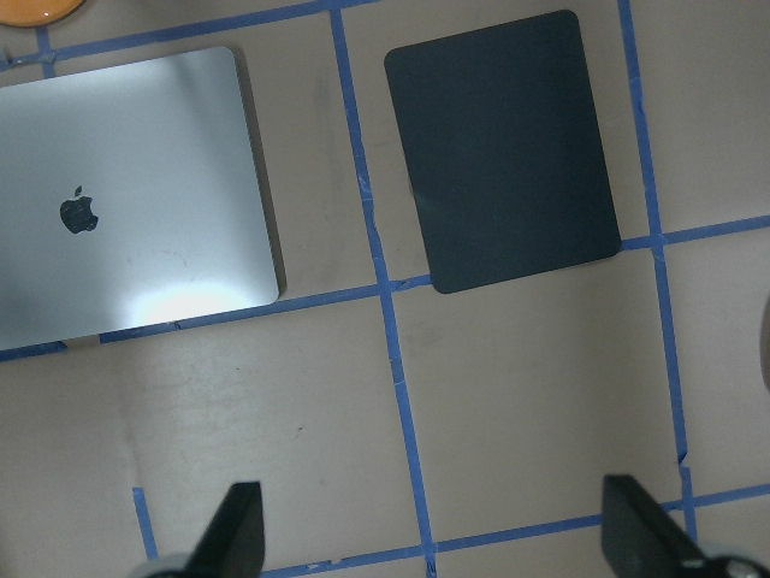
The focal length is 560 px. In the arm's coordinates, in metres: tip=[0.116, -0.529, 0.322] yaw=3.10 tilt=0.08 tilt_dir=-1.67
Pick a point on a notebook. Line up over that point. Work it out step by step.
Notebook: at (119, 193)
Spot straight below the gripper: (401, 344)
Gap right in the image ≈ -0.235 m
Gap up in the image ≈ 0.134 m
Image right, in the arm's axes = (cos(yaw), sin(yaw)) = (cos(3.10), sin(3.10)) = (-0.999, 0.042)
Image up, in the arm's axes = (-sin(yaw), cos(yaw)) = (-0.042, -0.999)
Move = gap right * image right + gap up * image up = -0.235 * (-0.999, 0.042) + 0.134 * (-0.042, -0.999) = (0.229, -0.144) m
Target = tip + move = (0.116, -0.529) + (0.229, -0.144) = (0.345, -0.673) m
Distance to move = sqrt(0.229^2 + (-0.144)^2) = 0.271 m
Lined up to begin with (within 0.02 m)? 0.271 >= 0.02, so no
